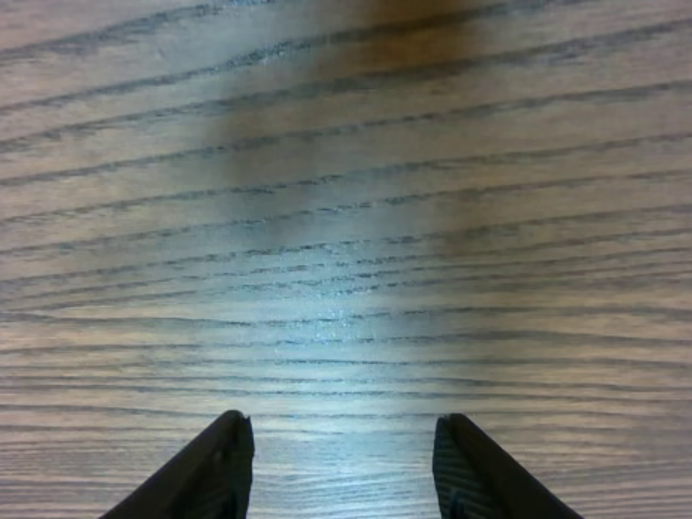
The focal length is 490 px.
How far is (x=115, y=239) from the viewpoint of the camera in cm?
11.4

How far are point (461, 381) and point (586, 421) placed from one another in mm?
42

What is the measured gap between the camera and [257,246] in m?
0.114

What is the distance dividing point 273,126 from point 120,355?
0.263 ft

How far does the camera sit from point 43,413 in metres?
0.147

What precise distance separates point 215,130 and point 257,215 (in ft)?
0.068

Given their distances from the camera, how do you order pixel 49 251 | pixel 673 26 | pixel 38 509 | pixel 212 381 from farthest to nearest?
1. pixel 38 509
2. pixel 212 381
3. pixel 49 251
4. pixel 673 26

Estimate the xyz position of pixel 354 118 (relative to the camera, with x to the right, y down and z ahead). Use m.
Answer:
(0.002, -0.029, 0.098)

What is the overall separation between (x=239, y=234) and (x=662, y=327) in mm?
110

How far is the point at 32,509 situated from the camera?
0.175 metres

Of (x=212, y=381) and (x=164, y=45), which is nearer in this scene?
(x=164, y=45)

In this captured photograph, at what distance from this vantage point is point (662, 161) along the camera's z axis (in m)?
0.101

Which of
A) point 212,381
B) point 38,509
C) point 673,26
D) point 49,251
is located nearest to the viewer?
point 673,26

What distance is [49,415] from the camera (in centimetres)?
14.7

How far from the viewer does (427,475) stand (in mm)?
158

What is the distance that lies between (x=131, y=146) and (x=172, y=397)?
0.076 meters

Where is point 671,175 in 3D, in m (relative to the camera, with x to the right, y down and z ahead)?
(0.069, -0.018, 0.103)

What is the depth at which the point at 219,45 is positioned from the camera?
9.1 centimetres

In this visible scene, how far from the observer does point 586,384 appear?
135mm

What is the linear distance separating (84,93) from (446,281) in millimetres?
89

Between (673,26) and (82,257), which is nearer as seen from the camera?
(673,26)

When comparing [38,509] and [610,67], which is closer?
[610,67]

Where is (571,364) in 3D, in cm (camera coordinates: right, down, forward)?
(6.1, 2.9, 13.2)
